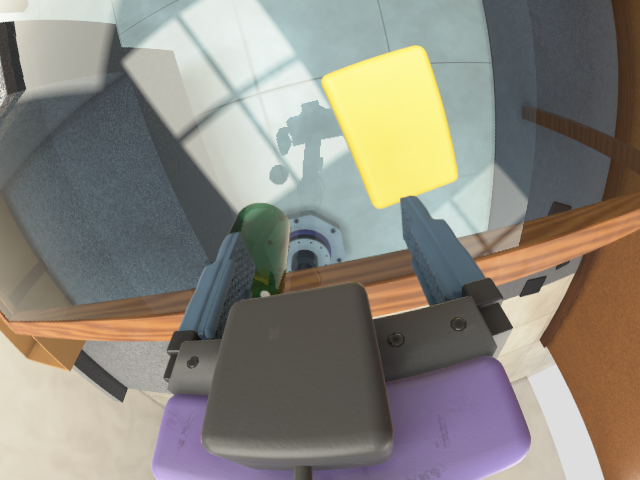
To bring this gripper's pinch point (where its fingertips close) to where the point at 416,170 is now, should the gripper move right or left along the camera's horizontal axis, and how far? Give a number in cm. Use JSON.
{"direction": "right", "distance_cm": 8.3}

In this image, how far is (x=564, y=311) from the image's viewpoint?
1.64 meters

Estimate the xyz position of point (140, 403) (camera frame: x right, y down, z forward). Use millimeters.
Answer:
(-2216, 2019, 2341)

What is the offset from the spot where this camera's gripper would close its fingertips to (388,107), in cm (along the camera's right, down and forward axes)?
(5.2, -10.0, 2.9)

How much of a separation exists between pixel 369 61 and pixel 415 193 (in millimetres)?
122

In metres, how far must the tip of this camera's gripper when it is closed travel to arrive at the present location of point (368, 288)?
0.22

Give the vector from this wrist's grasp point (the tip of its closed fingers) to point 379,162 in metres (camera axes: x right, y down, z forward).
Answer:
(0.048, -0.061, 0.056)

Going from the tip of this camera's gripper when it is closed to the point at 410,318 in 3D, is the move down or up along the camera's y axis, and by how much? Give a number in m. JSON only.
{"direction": "down", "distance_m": 0.025}

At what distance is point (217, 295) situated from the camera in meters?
0.11

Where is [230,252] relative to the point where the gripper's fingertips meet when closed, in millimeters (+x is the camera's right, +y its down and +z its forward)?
(-50, 10, -20)

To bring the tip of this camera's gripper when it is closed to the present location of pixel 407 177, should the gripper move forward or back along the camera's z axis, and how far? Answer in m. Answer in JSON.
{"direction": "forward", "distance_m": 0.064}

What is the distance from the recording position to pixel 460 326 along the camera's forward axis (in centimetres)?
6.2

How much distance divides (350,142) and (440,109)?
8.2cm

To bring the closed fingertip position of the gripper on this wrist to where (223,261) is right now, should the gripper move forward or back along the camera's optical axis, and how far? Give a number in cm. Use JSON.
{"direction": "back", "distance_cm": 2.6}

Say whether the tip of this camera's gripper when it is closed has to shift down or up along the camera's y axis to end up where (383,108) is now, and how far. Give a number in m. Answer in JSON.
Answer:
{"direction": "up", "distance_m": 0.099}

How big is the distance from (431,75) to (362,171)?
10.2 cm

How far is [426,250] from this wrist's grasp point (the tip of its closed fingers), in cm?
6.8

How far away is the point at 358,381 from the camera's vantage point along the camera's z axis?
1.46 inches

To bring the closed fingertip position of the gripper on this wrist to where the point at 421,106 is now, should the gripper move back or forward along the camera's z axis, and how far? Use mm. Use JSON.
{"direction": "forward", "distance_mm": 28}

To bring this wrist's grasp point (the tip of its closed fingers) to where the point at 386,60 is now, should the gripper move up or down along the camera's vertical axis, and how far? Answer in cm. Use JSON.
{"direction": "up", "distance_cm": 13.2}
